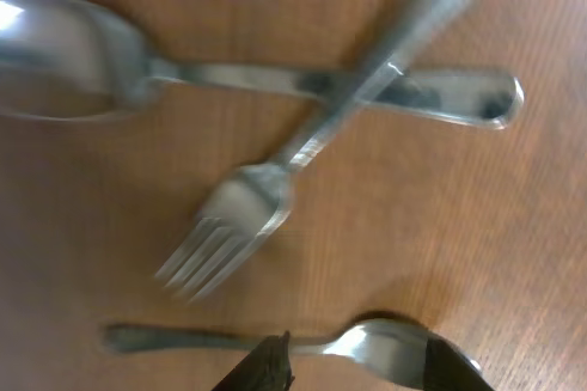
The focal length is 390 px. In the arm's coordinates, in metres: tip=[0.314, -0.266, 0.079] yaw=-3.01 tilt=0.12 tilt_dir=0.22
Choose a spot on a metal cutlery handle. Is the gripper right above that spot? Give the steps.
Metal cutlery handle: pixel (359, 89)
Going straight down, the gripper lands at: (375, 212)
Gap right in the image: about -0.008 m
Gap up in the image: about 0.053 m
Image right, in the arm's axes = (cos(yaw), sin(yaw)) = (cos(-3.01), sin(-3.01)) = (-0.991, -0.131)
Image up, in the arm's axes = (-sin(yaw), cos(yaw)) = (0.131, -0.991)
Move = gap right * image right + gap up * image up = -0.008 * (-0.991, -0.131) + 0.053 * (0.131, -0.991) = (0.015, -0.051) m
New position = tip + move = (0.314, -0.266) + (0.015, -0.051) = (0.329, -0.317) m
Distance to move = sqrt(0.015^2 + (-0.051)^2) = 0.053 m
Lined up (within 0.02 m)? 0.053 >= 0.02, so no
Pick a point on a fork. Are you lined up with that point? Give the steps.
Fork: pixel (244, 211)
Going straight down, the gripper lands at: (375, 212)
Gap right in the image: about -0.060 m
Gap up in the image: about -0.002 m
Image right, in the arm's axes = (cos(yaw), sin(yaw)) = (cos(-3.01), sin(-3.01)) = (-0.991, -0.131)
Image up, in the arm's axes = (-sin(yaw), cos(yaw)) = (0.131, -0.991)
Move = gap right * image right + gap up * image up = -0.060 * (-0.991, -0.131) + (-0.002) * (0.131, -0.991) = (0.059, 0.010) m
New position = tip + move = (0.314, -0.266) + (0.059, 0.010) = (0.373, -0.256) m
Distance to move = sqrt(0.059^2 + 0.010^2) = 0.060 m
Lined up (within 0.02 m)? 0.060 >= 0.02, so no
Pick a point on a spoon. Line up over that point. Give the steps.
Spoon: pixel (69, 65)
Going straight down, the gripper lands at: (375, 212)
Gap right in the image: about -0.122 m
Gap up in the image: about 0.061 m
Image right, in the arm's axes = (cos(yaw), sin(yaw)) = (cos(-3.01), sin(-3.01)) = (-0.991, -0.131)
Image up, in the arm's axes = (-sin(yaw), cos(yaw)) = (0.131, -0.991)
Move = gap right * image right + gap up * image up = -0.122 * (-0.991, -0.131) + 0.061 * (0.131, -0.991) = (0.129, -0.044) m
New position = tip + move = (0.314, -0.266) + (0.129, -0.044) = (0.443, -0.310) m
Distance to move = sqrt(0.129^2 + (-0.044)^2) = 0.136 m
Lined up to begin with (within 0.02 m)? 0.136 >= 0.02, so no
